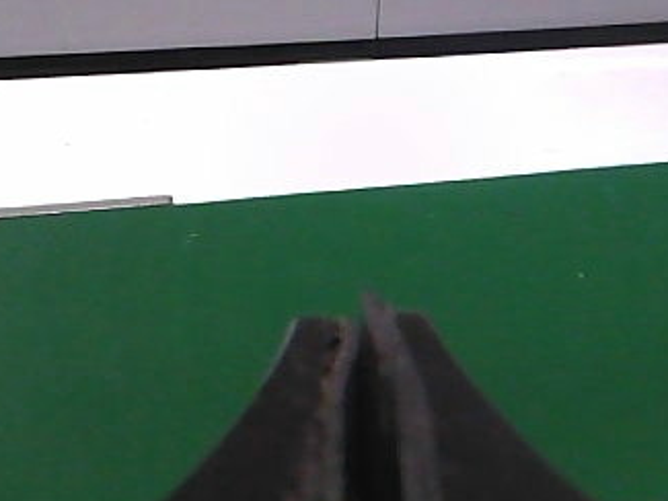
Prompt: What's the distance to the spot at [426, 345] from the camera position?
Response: 0.111 meters

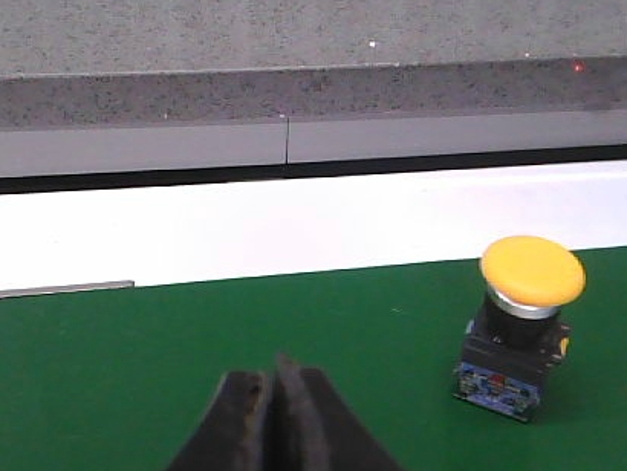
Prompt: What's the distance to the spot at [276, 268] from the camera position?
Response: 0.505 meters

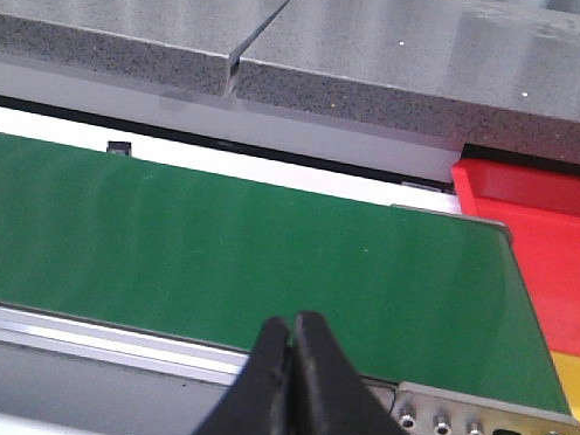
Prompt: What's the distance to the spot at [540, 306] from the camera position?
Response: 0.418 meters

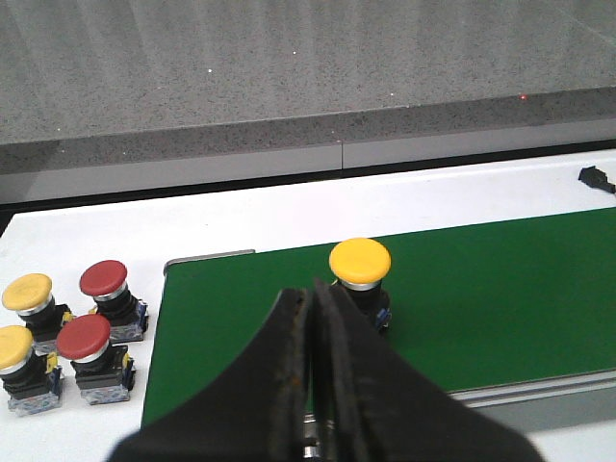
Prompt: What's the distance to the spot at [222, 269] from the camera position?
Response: 0.398 meters

